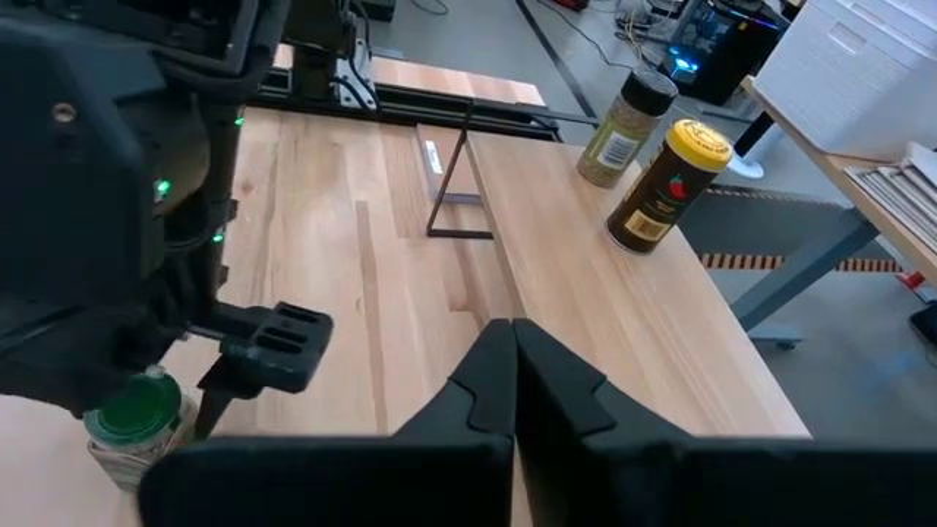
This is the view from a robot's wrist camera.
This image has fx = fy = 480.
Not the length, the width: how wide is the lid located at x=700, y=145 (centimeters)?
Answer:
4.9
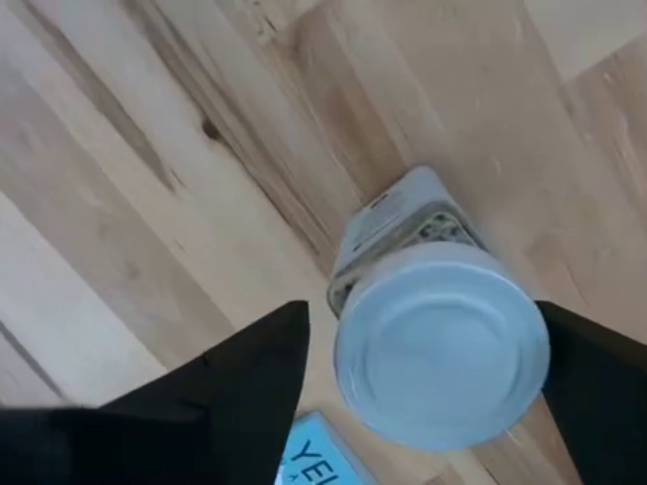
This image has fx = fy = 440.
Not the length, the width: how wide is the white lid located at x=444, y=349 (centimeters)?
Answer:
4.3
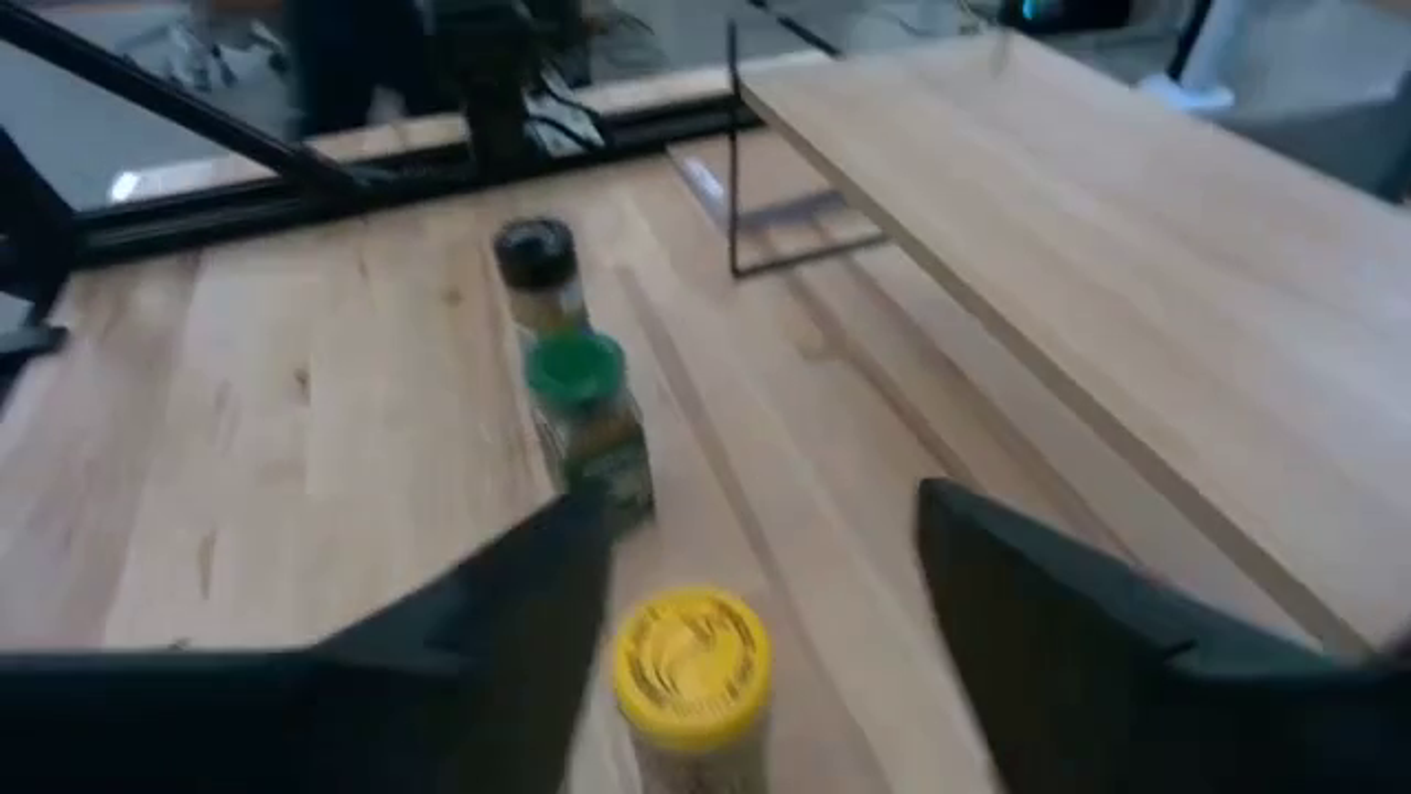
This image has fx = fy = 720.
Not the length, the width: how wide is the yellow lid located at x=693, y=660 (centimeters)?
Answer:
4.6
